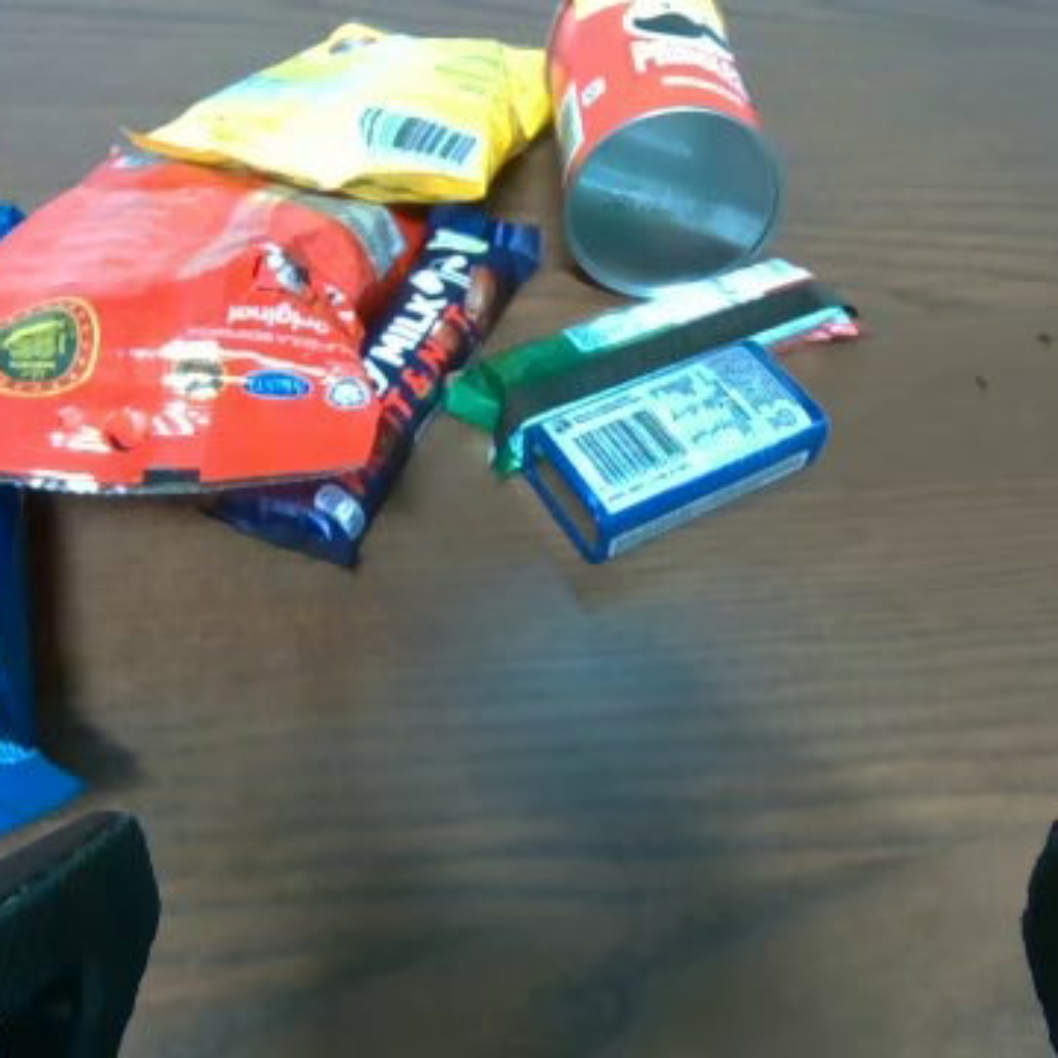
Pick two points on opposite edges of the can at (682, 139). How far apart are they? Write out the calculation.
True span ≈ 5.8 cm
Edge pixels: (563, 152), (759, 132)
Apparent span = sqrt((759 - 563)^2 + (152 - 132)^2) = 197 px
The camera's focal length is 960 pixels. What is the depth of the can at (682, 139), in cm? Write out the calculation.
Depth = focal length * true span / apparent span = 960 * 5.8 / 197 = 28.3 cm
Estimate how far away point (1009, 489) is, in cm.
28.5
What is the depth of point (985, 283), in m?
0.346
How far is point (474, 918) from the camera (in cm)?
19.8
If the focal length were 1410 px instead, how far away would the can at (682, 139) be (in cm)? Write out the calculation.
Depth = focal length * true span / apparent span = 1410 * 5.8 / 197 = 41.5 cm
